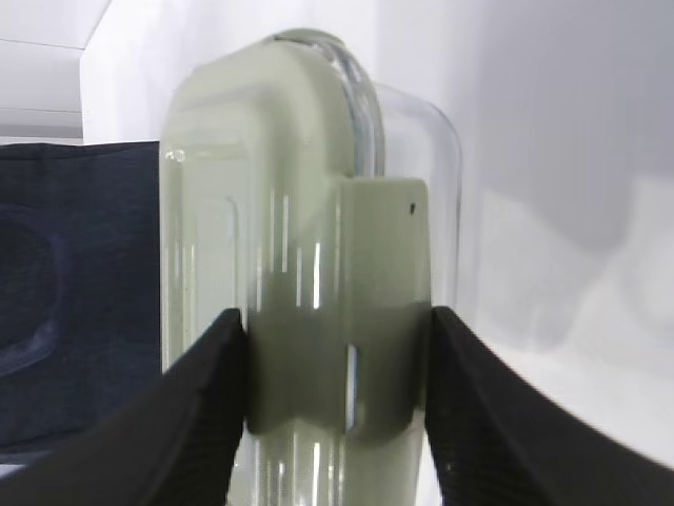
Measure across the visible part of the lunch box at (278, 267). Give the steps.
Real span ≈ 10.9 cm
Endpoints: (162, 267), (455, 267)
Apparent span = 455 − 162 = 293 px
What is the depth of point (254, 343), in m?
0.112
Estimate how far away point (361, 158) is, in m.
0.101
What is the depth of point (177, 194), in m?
0.153
